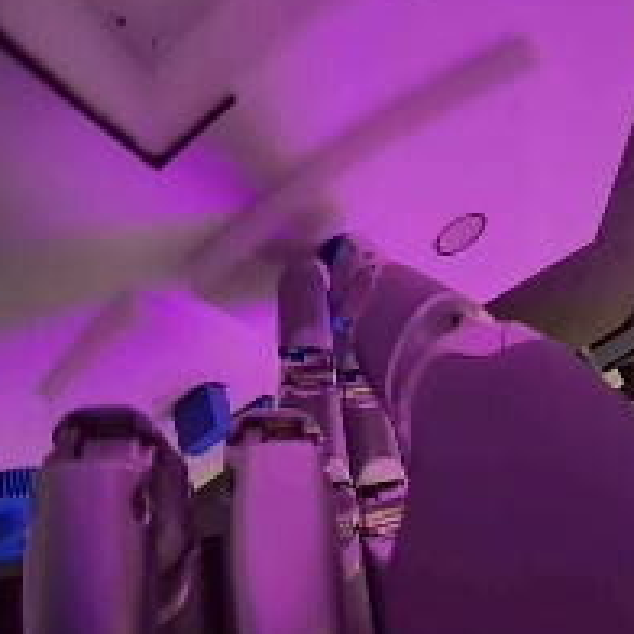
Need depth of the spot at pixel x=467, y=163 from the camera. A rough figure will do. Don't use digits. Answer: One hundred thirty-two millimetres
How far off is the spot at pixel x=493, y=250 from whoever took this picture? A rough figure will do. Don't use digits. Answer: One hundred ninety-one millimetres
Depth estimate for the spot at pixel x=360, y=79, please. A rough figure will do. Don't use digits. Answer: One hundred millimetres
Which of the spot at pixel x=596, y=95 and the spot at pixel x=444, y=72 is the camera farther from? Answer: The spot at pixel x=596, y=95
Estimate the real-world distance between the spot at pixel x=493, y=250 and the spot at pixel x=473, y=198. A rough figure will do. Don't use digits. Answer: Fifty millimetres
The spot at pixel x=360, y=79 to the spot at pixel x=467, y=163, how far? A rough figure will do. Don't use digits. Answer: Forty-nine millimetres
